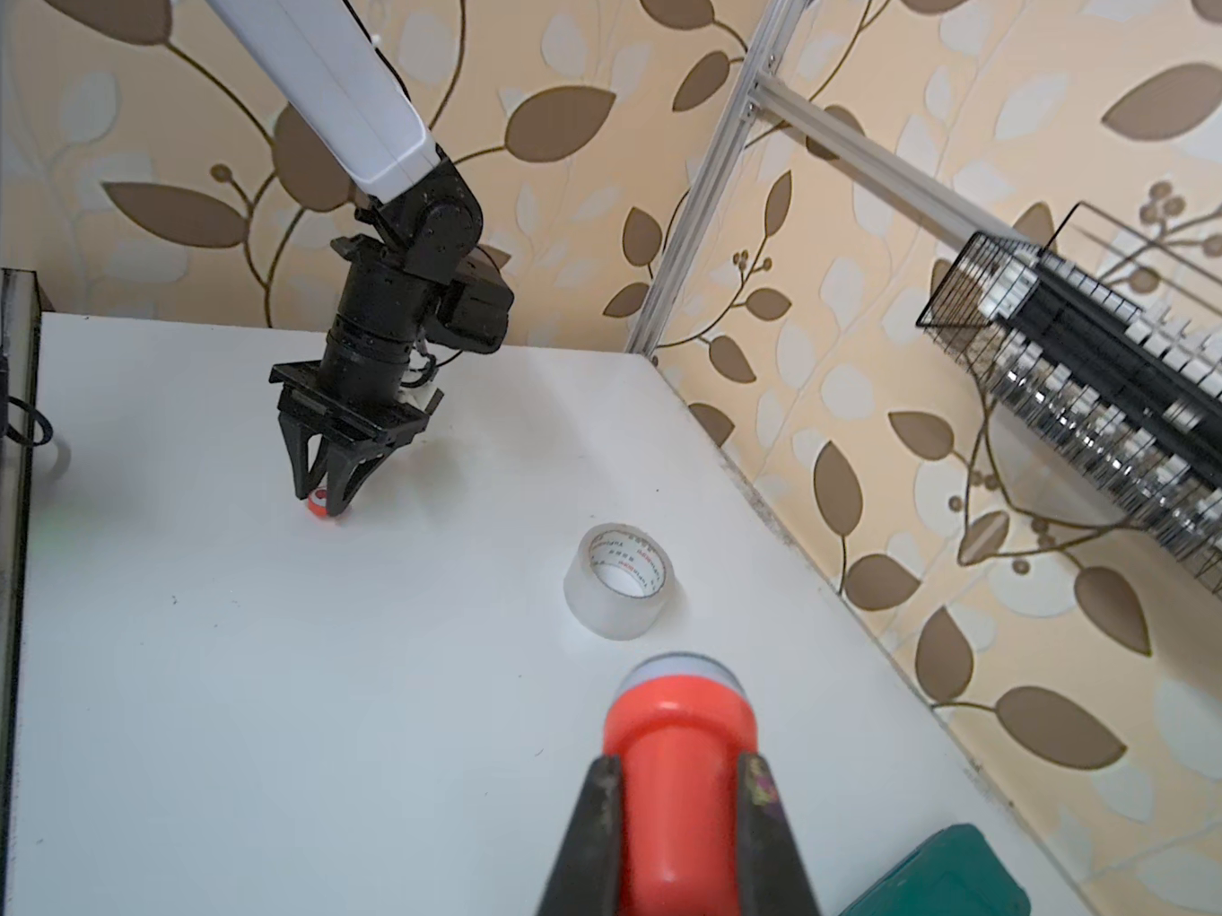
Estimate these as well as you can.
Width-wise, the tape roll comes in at 9.4 centimeters.
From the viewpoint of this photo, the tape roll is 55.5 centimeters away.
